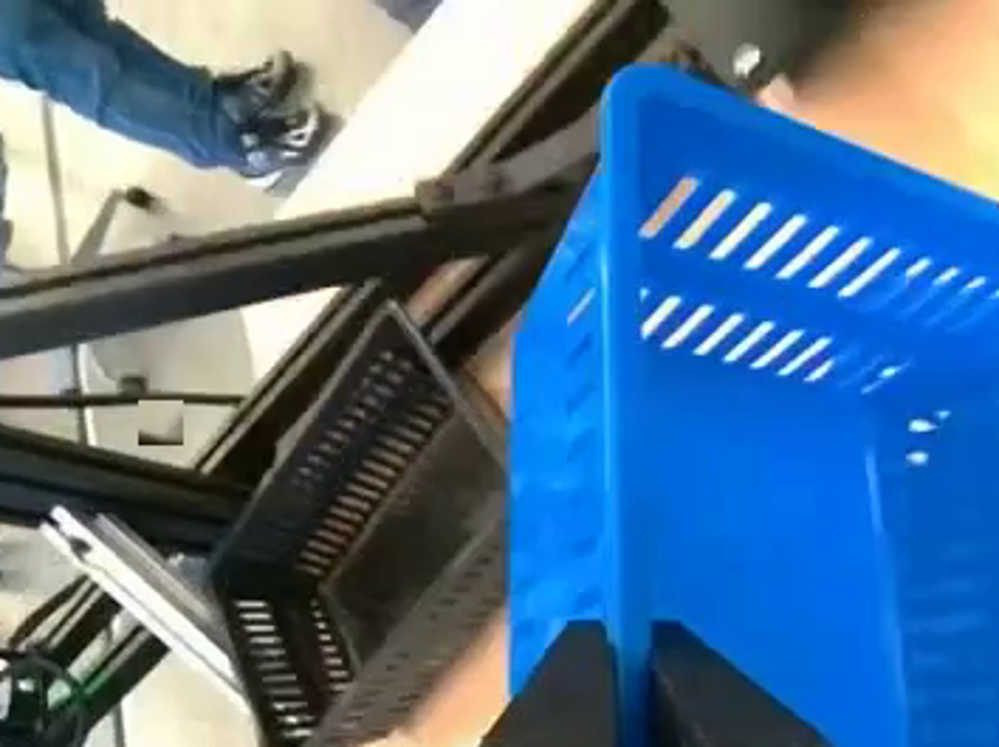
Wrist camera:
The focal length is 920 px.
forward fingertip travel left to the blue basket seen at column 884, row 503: 8 centimeters
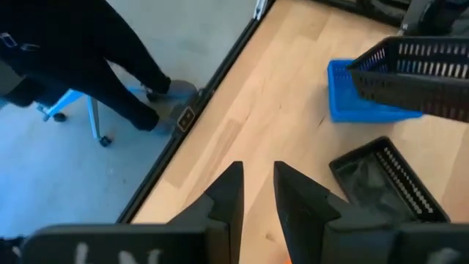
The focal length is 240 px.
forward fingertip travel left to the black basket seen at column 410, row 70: 24 centimeters
